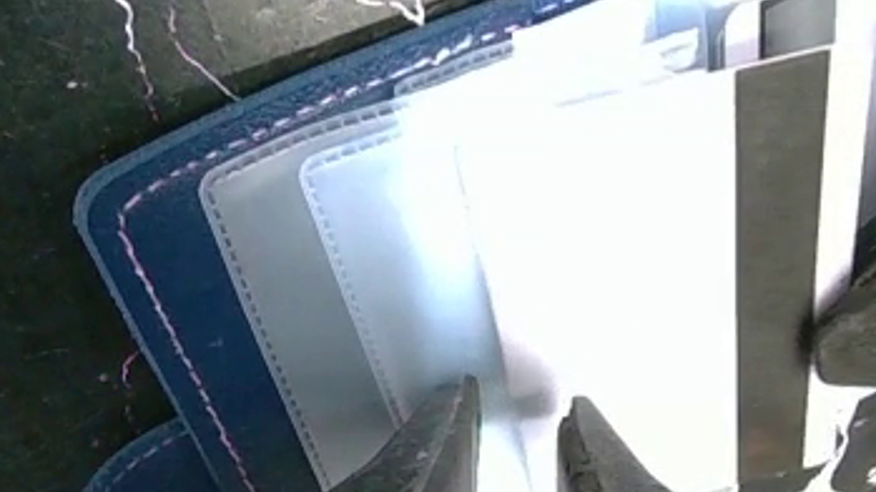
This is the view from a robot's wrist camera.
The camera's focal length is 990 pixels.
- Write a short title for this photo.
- Gripper over a stitched holder
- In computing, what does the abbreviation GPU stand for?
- Graphics processing unit
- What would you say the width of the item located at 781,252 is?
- 2.1 in
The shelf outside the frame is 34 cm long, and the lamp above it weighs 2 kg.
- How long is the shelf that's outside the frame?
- 34 cm
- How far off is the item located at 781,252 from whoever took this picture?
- 5.7 in
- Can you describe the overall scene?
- A gripper's dark fingertips reach in from the bottom of the frame toward a dark blue stitched item with layered translucent sleeves. A bright, overexposed white area fills much of the right side, and the surface underneath is dark with a few stray light-coloured lines or threads.
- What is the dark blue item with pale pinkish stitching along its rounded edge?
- It looks like a stitched wallet or card holder.
